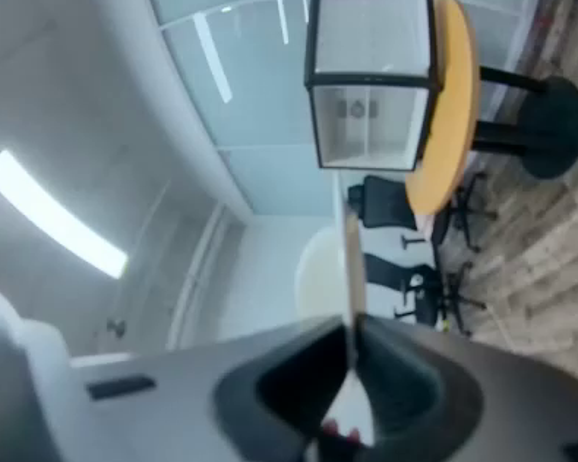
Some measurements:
What depth would a depth sensor at the camera report for the spot at <284, 274>?
2.44 m.

Camera distance of the spot at <347, 94>?
0.83 m.

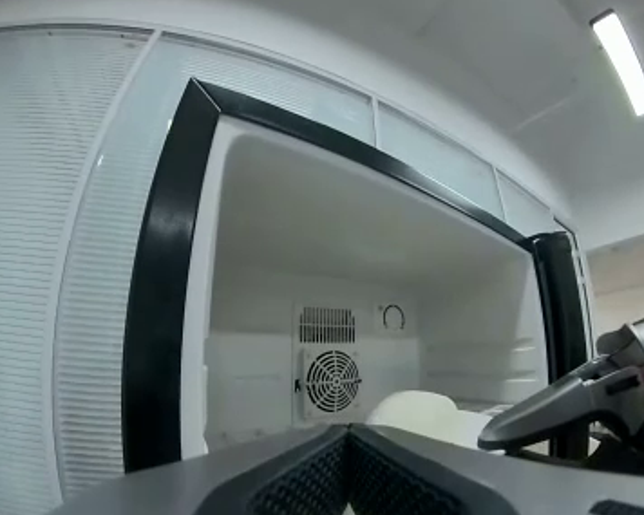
What depth would a depth sensor at the camera report for the spot at <330, 340>?
0.35 m.

Camera distance of the spot at <165, 414>?
0.08 m.

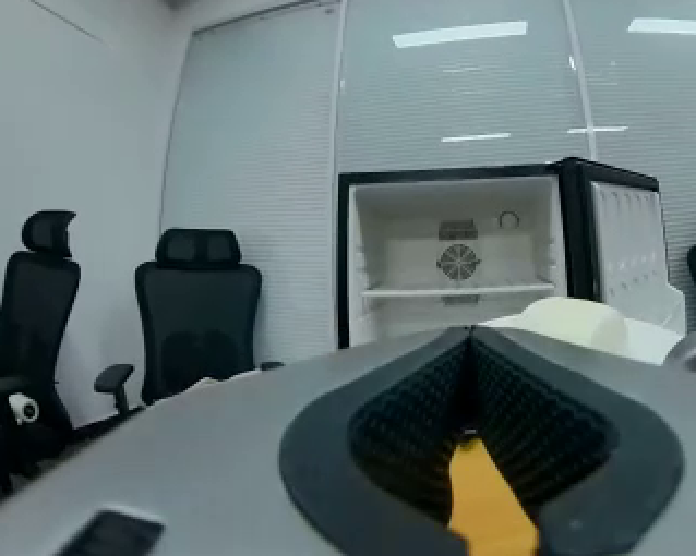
What depth would a depth sensor at the camera report for the spot at <208, 278>?
1.41 m.

Camera distance of the spot at <485, 90>?
1.06 m.

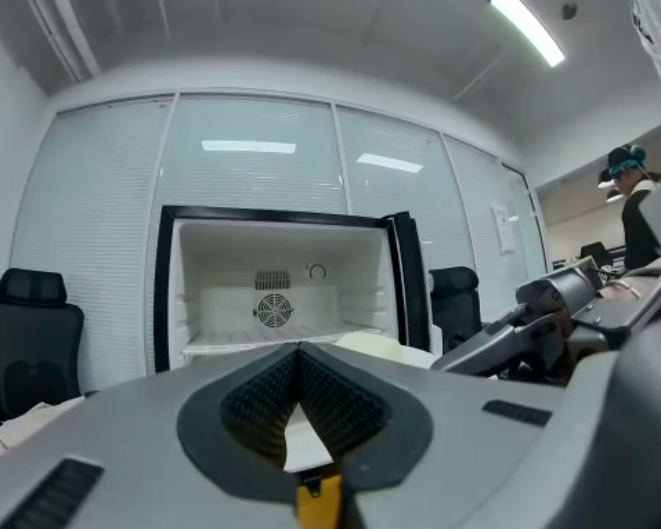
What depth would a depth sensor at the camera report for the spot at <298, 87>?
1.19 m.

Camera distance of the spot at <234, 108>?
1.01 m.

